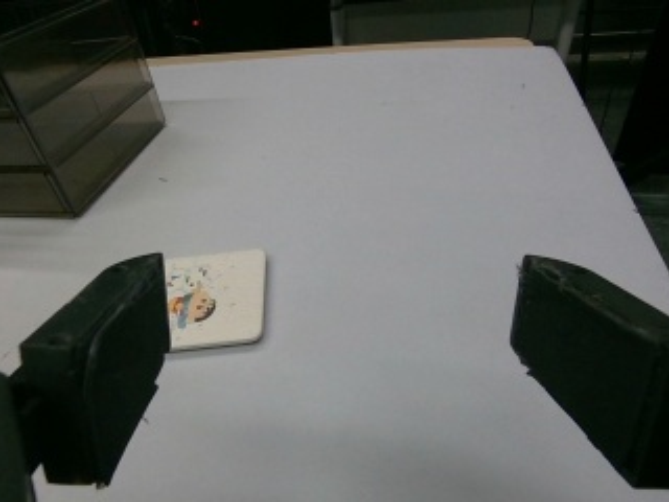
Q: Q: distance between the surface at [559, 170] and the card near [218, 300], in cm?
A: 20.6 cm.
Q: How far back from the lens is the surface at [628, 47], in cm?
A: 178.0 cm.
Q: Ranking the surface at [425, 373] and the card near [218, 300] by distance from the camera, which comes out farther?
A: The card near [218, 300].
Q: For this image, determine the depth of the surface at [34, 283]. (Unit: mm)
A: 232 mm.
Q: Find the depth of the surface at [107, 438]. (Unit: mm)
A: 67 mm.
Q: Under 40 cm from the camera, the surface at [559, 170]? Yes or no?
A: Yes.
